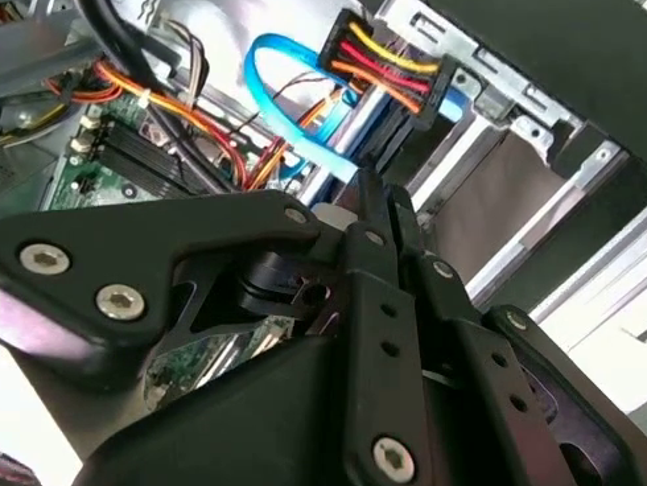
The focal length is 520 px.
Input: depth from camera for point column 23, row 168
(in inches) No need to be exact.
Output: approximately 15 inches
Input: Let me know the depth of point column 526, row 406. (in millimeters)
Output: approximately 85 millimeters
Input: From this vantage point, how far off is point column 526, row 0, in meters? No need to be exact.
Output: approximately 0.16 meters
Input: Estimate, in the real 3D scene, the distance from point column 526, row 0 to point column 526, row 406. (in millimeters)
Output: approximately 130 millimeters
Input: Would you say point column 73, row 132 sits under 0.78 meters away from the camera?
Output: yes
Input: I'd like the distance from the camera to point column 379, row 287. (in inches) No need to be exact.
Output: approximately 4 inches
